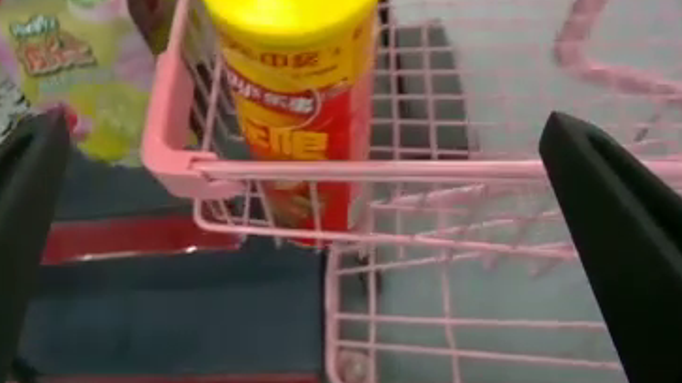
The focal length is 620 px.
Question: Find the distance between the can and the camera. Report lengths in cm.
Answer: 21.8

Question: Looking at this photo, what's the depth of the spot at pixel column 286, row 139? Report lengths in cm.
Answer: 27.4

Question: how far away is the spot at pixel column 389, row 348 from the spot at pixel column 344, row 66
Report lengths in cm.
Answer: 74.8

